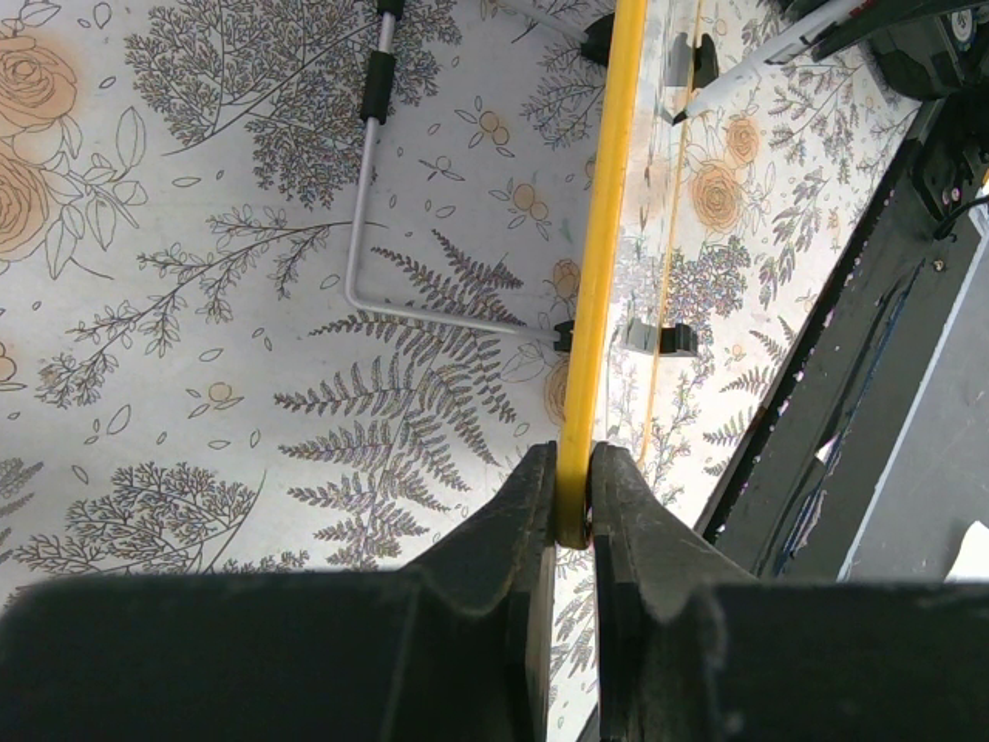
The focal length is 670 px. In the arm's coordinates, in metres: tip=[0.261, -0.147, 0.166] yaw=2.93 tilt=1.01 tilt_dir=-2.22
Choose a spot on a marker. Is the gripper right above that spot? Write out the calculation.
Marker: at (773, 54)
Spot straight below the gripper: (378, 423)
Gap right in the picture: about 0.100 m
Gap up in the picture: about 0.133 m
Picture right, in the arm's axes = (cos(yaw), sin(yaw)) = (cos(2.93), sin(2.93)) = (-0.978, 0.210)
Picture up, in the arm's axes = (-sin(yaw), cos(yaw)) = (-0.210, -0.978)
Move = gap right * picture right + gap up * picture up = 0.100 * (-0.978, 0.210) + 0.133 * (-0.210, -0.978) = (-0.126, -0.109) m
Target = tip + move = (0.261, -0.147) + (-0.126, -0.109) = (0.135, -0.256) m
Length of the move = sqrt((-0.126)^2 + (-0.109)^2) = 0.167 m
Lined up (within 0.02 m)? 0.167 >= 0.02, so no
